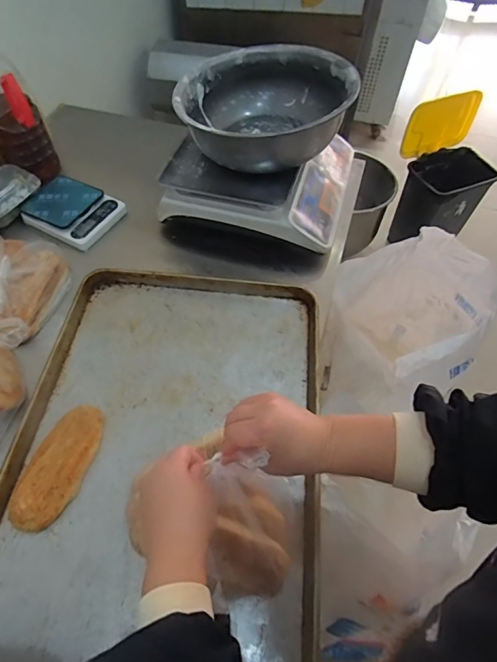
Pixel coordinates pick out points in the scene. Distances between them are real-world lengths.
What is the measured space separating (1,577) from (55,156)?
781mm

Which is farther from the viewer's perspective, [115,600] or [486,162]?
[486,162]

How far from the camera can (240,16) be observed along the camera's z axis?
1.385 meters

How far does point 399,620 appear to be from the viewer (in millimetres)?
706

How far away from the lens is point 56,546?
54.8cm

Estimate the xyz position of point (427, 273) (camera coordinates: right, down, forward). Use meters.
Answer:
(0.405, -0.134, 1.011)

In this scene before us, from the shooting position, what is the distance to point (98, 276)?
750mm

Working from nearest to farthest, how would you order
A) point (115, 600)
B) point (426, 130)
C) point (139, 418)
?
point (115, 600) → point (139, 418) → point (426, 130)

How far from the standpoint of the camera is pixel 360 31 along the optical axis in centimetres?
148.5

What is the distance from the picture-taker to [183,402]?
26.07 inches

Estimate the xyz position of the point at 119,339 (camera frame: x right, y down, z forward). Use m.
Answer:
(-0.217, 0.012, 0.716)

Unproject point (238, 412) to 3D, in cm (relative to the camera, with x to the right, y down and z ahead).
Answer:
(-1.2, 8.3, 45.8)

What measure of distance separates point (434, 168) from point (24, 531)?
1.780 m

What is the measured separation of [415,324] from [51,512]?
3.171 ft

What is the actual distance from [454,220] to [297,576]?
61.39 inches

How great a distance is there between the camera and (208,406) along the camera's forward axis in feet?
2.158

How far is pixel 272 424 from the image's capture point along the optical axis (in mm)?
428

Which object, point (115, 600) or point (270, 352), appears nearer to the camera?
point (115, 600)

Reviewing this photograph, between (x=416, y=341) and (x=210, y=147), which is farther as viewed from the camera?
(x=416, y=341)

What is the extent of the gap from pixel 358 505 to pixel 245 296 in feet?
1.216

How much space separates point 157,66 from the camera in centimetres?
125.6

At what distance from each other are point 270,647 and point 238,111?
2.781 feet

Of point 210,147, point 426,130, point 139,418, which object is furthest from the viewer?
point 426,130
